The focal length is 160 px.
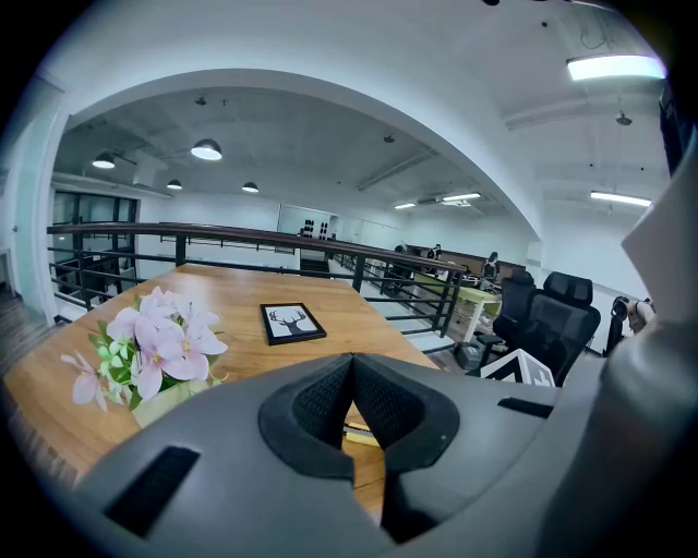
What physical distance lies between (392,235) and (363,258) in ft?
17.364

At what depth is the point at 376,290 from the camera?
3535 mm

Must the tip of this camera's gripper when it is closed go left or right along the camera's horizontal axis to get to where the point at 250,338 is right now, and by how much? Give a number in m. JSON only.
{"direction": "left", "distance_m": 0.250}

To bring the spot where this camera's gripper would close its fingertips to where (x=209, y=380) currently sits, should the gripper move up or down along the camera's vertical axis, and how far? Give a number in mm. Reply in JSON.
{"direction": "down", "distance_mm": 127}

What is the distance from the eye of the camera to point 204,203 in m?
4.180

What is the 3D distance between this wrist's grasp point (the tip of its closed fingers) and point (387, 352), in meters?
0.355

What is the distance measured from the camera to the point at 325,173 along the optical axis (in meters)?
4.989

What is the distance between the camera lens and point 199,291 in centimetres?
49.1

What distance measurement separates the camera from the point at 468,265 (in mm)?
4731

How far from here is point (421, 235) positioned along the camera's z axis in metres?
5.903

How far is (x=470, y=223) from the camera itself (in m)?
4.649

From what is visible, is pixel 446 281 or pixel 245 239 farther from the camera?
pixel 446 281

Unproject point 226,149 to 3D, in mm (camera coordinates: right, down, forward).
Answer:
(-3450, -3583, 3267)

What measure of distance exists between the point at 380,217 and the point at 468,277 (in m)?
4.711

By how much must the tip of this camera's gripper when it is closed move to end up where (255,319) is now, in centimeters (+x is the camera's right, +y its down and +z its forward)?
(-28.1, 7.1, 32.4)

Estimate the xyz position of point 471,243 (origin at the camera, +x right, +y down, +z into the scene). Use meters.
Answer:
(4.031, -1.113, 4.650)

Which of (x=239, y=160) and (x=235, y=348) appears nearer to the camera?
(x=235, y=348)

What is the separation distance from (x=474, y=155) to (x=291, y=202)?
5.459m

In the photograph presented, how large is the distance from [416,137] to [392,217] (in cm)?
501.7

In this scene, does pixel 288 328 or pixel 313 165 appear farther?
pixel 313 165

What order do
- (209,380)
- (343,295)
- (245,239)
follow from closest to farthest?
(209,380) → (343,295) → (245,239)

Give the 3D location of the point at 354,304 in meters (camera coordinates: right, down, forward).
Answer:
(0.025, 0.122, 0.722)

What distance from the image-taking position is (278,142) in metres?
3.284

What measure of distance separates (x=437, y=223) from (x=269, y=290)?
636.3 cm

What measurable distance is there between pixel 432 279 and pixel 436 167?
326.4 centimetres

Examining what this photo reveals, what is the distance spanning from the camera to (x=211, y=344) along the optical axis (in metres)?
0.133

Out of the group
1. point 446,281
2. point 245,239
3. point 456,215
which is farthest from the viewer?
point 456,215
